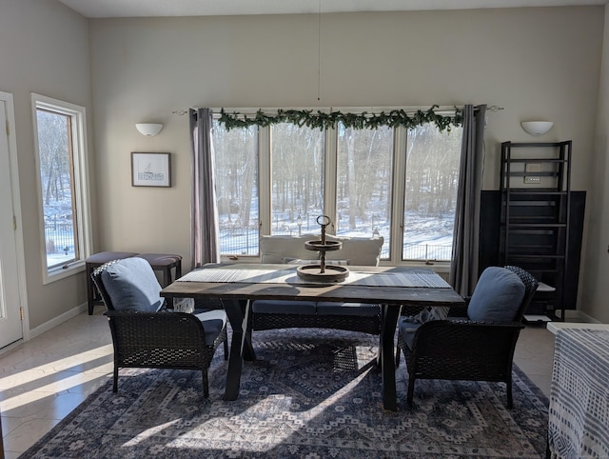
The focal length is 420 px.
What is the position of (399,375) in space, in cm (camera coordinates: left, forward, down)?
(-71, 312, 109)

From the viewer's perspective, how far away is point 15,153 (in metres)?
3.63

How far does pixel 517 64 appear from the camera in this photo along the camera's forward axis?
434cm

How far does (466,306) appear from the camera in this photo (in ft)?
9.64

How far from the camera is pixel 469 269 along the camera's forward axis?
4.38 meters

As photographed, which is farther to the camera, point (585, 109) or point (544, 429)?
point (585, 109)

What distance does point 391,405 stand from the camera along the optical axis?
2.65 metres

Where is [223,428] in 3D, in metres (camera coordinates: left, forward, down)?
(0.48, 2.45, 1.17)

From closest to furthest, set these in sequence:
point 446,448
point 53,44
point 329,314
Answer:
point 446,448 → point 329,314 → point 53,44

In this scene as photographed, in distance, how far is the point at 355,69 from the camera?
4.48 m

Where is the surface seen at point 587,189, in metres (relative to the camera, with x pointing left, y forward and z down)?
(-2.97, 4.36, -0.41)

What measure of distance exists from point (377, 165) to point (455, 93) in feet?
3.59

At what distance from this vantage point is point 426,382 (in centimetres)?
301

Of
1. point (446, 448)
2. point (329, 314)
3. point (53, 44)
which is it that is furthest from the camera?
point (53, 44)

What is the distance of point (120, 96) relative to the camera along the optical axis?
185 inches

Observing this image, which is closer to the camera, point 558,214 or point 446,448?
point 446,448

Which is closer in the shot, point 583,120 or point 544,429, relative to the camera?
point 544,429

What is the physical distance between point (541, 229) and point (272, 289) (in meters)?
3.23

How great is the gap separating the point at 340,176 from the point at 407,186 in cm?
75

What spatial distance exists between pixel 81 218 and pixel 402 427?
3985 millimetres

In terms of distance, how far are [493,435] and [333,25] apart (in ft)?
13.2

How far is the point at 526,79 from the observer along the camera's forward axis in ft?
14.2

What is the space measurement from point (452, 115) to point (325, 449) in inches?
138
